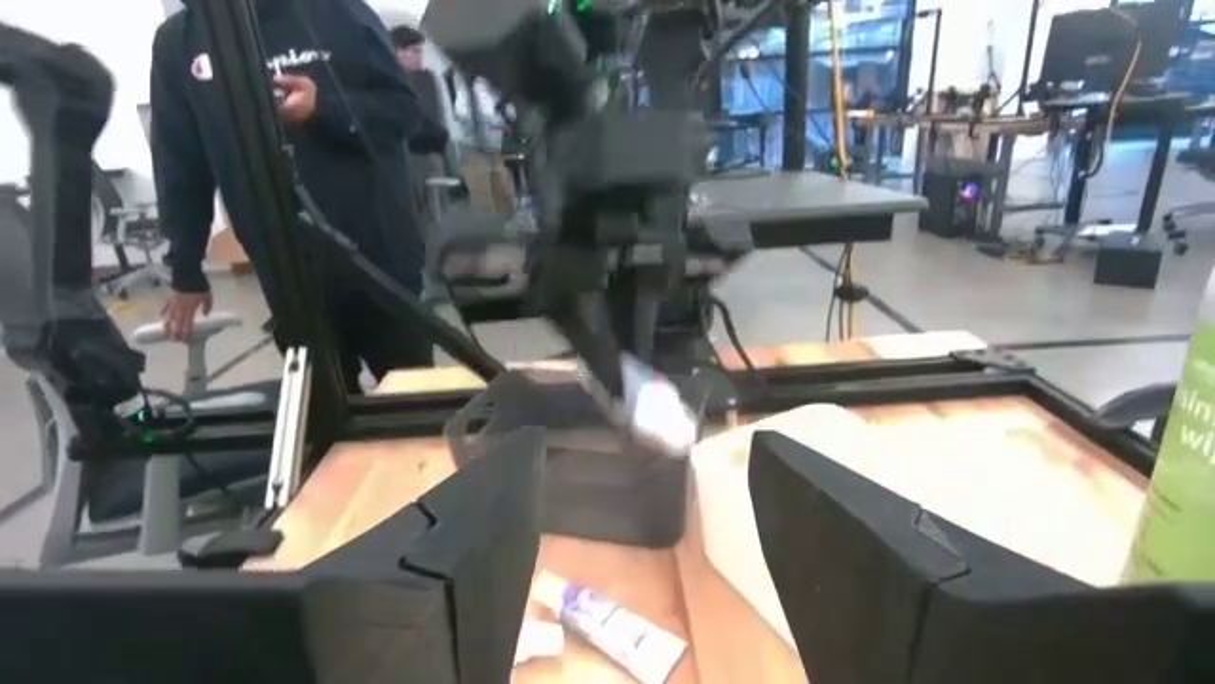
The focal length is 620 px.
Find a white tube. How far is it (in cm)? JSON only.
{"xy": [631, 639], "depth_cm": 37.2}
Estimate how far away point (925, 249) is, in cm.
454.1
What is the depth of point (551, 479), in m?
0.465
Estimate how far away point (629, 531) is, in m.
0.465
